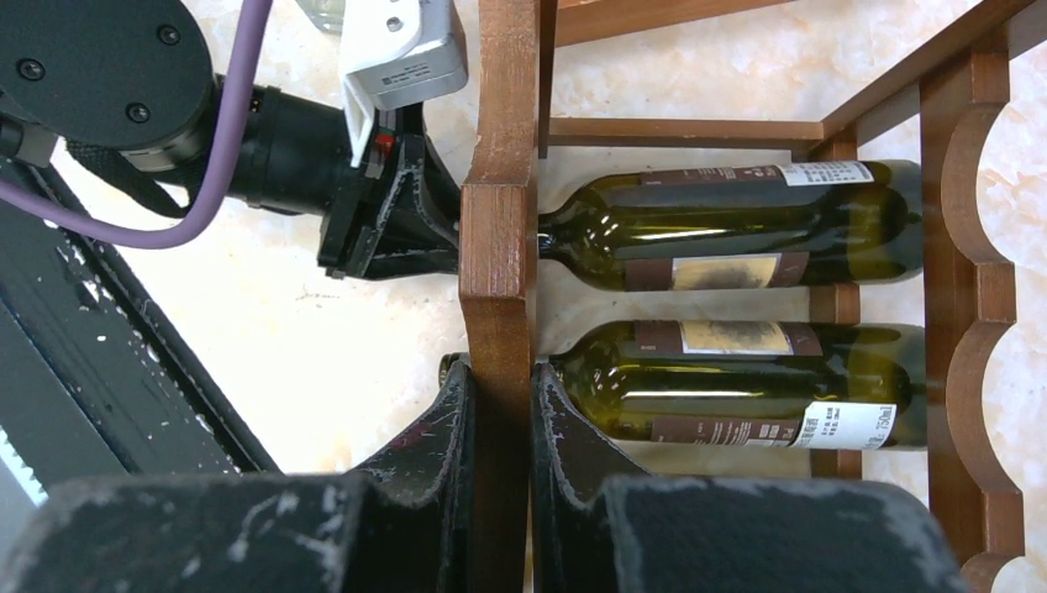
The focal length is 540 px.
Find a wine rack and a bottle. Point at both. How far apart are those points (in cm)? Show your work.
Wine rack: pixel (947, 83), depth ≈ 23.8 cm
Bottle: pixel (805, 222), depth ≈ 30.1 cm
Offset across the image ≈ 6.3 cm
Depth offset = 30.1 - 23.8 = 6.3 cm
Distance = √(offset across the image² + depth offset²) = √(6.3² + 6.3²) = 8.9 cm
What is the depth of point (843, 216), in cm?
30.0
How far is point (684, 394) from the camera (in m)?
0.295
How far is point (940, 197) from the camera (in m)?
0.233
